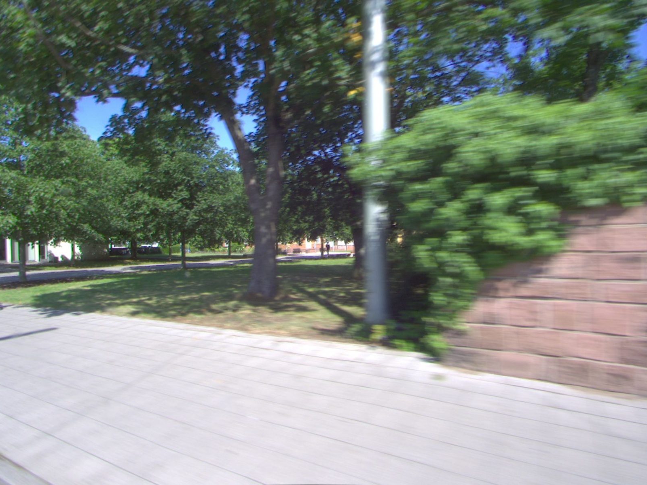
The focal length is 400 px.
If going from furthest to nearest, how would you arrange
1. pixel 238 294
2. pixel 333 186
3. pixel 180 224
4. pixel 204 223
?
pixel 180 224
pixel 204 223
pixel 238 294
pixel 333 186

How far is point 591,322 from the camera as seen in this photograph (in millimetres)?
3412

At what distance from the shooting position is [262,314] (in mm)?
7381

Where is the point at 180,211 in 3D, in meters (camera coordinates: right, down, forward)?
(-7.70, -1.59, 21.07)

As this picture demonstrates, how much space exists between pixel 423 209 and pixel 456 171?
457mm

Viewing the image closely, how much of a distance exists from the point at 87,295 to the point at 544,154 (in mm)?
11624

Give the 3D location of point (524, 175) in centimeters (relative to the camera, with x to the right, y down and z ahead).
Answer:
(173, -56, 349)

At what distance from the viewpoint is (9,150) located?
17.0 meters

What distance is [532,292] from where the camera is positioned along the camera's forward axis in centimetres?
365

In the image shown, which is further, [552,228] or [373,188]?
[373,188]

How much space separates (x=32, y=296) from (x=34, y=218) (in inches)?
214

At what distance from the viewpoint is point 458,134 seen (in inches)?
141

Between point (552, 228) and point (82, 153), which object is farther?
point (82, 153)

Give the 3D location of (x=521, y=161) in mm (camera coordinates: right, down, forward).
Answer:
(1655, -653, 3395)

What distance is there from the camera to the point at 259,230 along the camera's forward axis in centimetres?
965

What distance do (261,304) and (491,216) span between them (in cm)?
582

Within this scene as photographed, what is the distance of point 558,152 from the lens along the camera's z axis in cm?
336

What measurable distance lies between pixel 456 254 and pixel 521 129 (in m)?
1.19

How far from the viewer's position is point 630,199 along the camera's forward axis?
3.29m

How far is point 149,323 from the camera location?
6.60 m

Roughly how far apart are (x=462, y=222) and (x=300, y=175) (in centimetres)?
1343

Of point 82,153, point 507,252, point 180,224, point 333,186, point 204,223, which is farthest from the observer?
point 180,224

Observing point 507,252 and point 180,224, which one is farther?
point 180,224
